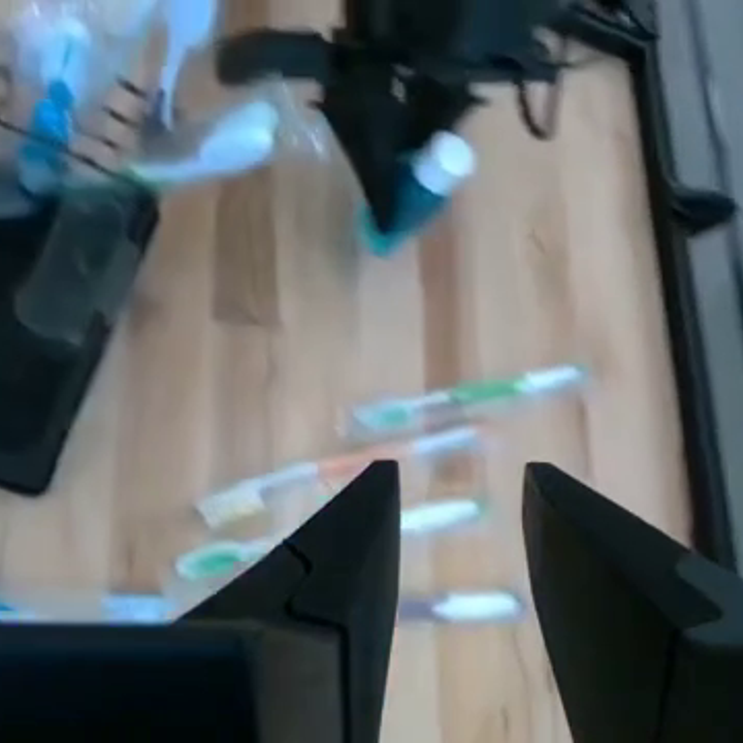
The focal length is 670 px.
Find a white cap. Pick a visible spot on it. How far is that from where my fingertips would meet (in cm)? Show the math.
Where the fingertips would meet: pixel (462, 488), depth ≈ 10.9 cm
White cap: pixel (446, 162), depth ≈ 32.6 cm
Forward = object depth - fingertip depth = 32.6 - 10.9 = 21.7 cm
Right of the fingertips ≈ 1.3 cm
Down from the fingertips ≈ -12.2 cm
Total distance = √(forward² + right² + down²) = √(21.7² + 1.3² + (-12.2)²) = 24.9 cm
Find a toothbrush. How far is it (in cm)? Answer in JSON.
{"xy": [236, 504], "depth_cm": 33.8}
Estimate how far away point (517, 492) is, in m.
0.429
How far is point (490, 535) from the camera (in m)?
0.412
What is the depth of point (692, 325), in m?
0.524
